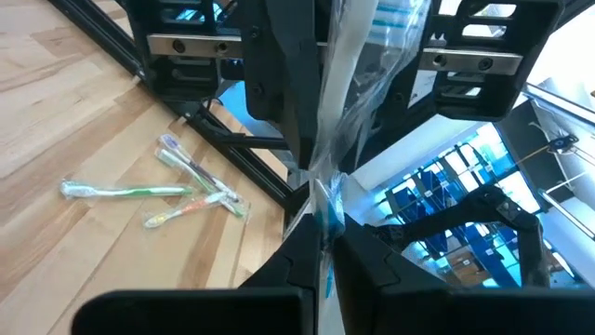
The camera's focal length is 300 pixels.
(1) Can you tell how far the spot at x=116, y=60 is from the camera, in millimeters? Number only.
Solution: 549
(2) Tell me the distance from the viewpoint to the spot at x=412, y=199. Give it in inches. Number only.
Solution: 198.6
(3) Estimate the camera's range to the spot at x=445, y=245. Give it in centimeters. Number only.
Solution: 518.7
